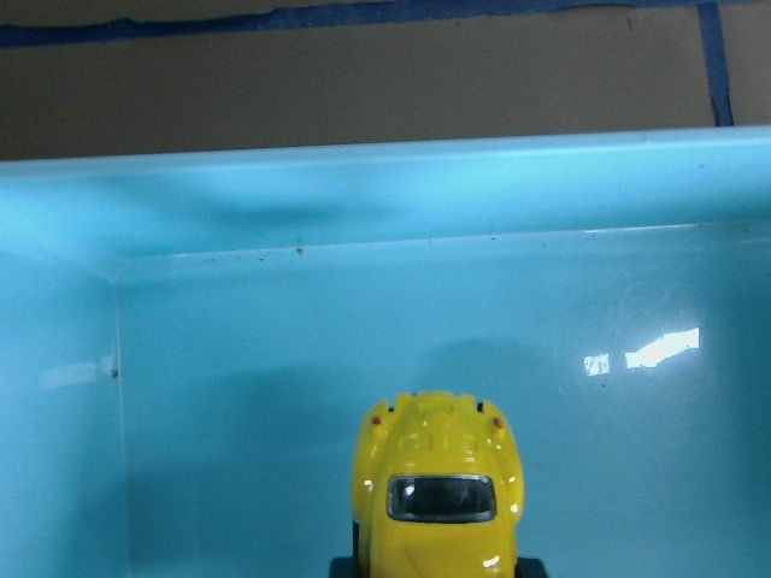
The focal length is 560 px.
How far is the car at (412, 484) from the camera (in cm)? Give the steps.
True span ≈ 4.5 cm
Edge pixels: (352, 484), (523, 484)
Apparent span = 523 - 352 = 171 px
Distance = focal length * true span / apparent span = 560 * 4.5 / 171 = 14.7 cm
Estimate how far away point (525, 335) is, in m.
0.236
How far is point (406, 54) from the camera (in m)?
0.241
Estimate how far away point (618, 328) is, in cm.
23.9
